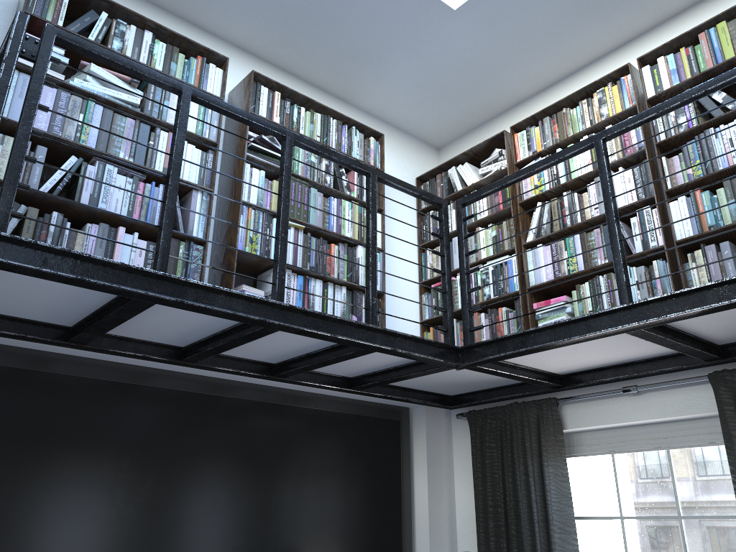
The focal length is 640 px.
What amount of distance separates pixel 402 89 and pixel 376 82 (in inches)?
7.9

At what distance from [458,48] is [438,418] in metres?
2.45

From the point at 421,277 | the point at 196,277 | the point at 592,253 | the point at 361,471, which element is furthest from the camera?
the point at 421,277

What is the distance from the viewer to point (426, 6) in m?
3.79

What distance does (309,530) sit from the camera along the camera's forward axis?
354 centimetres

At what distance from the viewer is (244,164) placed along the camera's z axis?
137 inches

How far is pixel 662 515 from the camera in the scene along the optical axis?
3.30 meters

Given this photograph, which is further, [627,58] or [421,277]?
[421,277]

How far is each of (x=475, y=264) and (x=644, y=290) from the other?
3.87 feet

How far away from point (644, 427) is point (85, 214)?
3065 mm

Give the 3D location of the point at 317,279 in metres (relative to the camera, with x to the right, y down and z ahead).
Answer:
(-0.29, 0.16, 3.62)

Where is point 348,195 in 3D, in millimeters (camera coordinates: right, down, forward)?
(-122, -338, 3941)

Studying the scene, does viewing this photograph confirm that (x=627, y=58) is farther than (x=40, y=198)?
Yes

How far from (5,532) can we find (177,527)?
0.75 metres

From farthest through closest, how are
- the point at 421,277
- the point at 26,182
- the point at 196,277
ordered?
the point at 421,277 > the point at 196,277 > the point at 26,182

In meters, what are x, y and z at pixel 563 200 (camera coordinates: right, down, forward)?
(1.17, -0.30, 3.80)

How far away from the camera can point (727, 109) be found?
3.29 meters

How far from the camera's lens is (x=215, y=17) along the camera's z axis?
3874 millimetres

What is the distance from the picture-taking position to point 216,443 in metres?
3.33

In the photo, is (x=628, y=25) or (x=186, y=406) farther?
(x=628, y=25)

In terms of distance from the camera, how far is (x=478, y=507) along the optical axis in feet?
12.8

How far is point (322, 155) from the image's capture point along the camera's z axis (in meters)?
3.03

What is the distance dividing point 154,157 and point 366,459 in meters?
2.19
